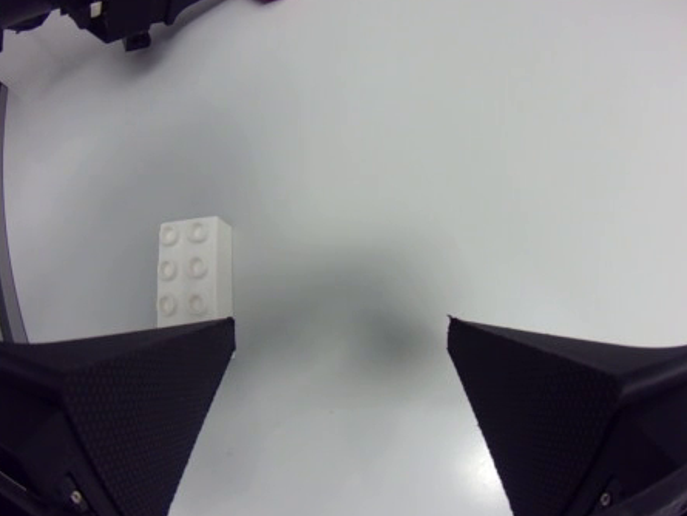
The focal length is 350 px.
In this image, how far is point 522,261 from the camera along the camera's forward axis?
0.496 ft

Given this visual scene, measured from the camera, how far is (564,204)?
154 millimetres

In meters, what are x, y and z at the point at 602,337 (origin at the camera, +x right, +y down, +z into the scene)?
(0.129, 0.042, 0.138)

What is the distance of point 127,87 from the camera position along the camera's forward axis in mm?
203

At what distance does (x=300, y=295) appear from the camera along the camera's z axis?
0.158m

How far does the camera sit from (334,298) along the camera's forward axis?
0.513 feet

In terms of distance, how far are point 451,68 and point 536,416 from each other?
0.612 feet

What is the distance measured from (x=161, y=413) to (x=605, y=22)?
368 mm

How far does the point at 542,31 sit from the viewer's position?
7.12 inches

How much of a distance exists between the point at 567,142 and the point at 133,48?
29.7 cm

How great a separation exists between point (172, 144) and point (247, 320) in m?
0.115

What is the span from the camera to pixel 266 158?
175 mm

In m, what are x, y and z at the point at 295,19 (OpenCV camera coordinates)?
(-0.033, -0.162, 0.199)

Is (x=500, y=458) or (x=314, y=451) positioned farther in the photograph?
(x=314, y=451)

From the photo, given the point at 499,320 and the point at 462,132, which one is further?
the point at 462,132

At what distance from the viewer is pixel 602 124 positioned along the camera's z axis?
16.2 cm

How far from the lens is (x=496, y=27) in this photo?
18.4cm

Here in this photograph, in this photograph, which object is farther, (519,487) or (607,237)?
(607,237)

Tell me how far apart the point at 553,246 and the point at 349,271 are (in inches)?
3.97

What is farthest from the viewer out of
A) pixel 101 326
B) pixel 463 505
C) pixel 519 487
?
pixel 101 326

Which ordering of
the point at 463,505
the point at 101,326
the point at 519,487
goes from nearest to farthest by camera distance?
the point at 519,487, the point at 463,505, the point at 101,326

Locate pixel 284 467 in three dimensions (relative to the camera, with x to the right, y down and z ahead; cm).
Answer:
(-2.7, 9.7, 14.1)

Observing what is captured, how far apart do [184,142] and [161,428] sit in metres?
0.165
